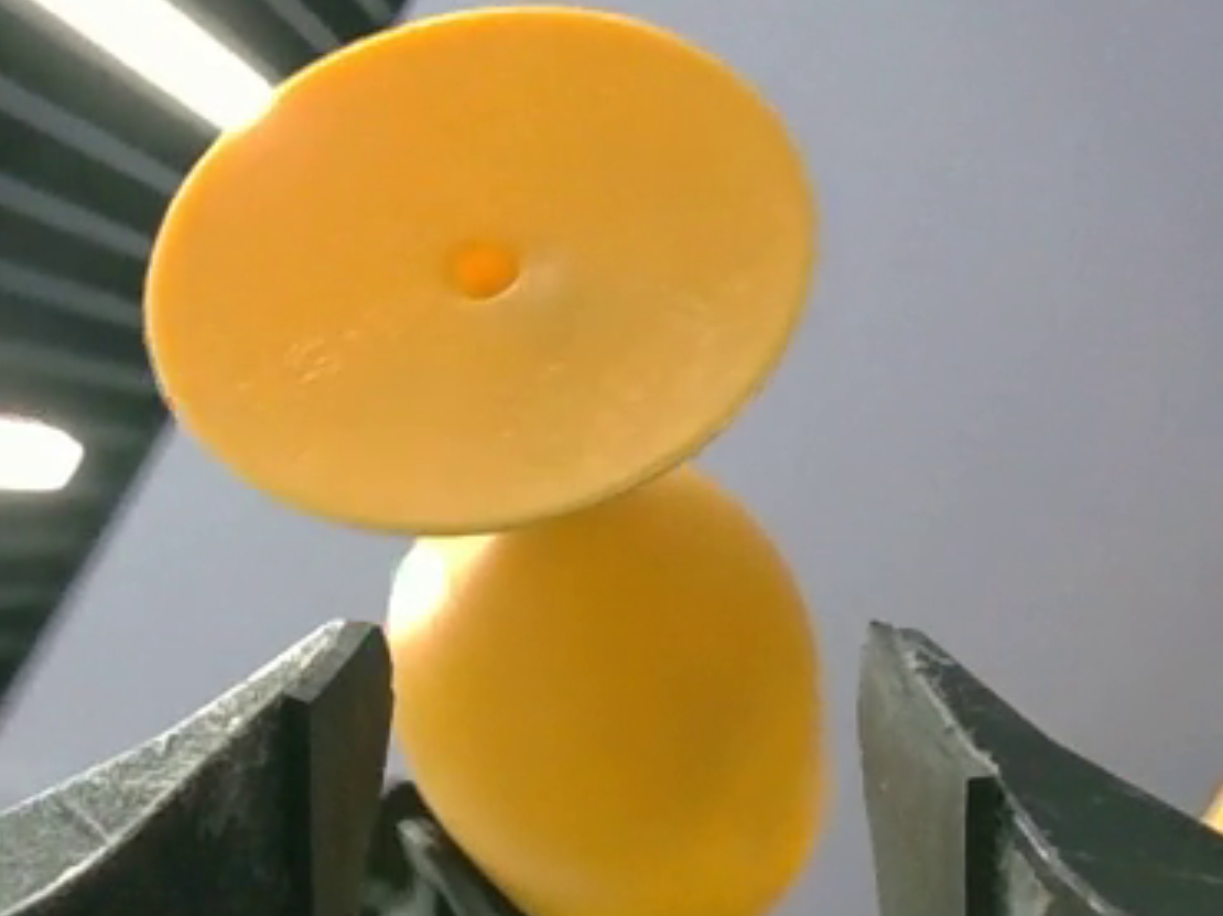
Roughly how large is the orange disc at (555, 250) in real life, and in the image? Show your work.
Real size ≈ 7.4 cm
Edges: (149, 352), (807, 188)
Apparent size = √((807 − 149)² + (352 − 188)²) = 678 px
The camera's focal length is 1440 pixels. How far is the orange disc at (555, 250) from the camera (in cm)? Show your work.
Distance from the camera = focal length × real size / apparent size = 1440 × 7.4 / 678 = 15.7 cm
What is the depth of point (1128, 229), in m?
0.75
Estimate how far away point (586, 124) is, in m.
0.17
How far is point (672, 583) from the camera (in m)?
0.23
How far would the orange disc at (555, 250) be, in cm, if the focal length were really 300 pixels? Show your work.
Distance from the camera = focal length × real size / apparent size = 300 × 7.4 / 678 = 3.3 cm
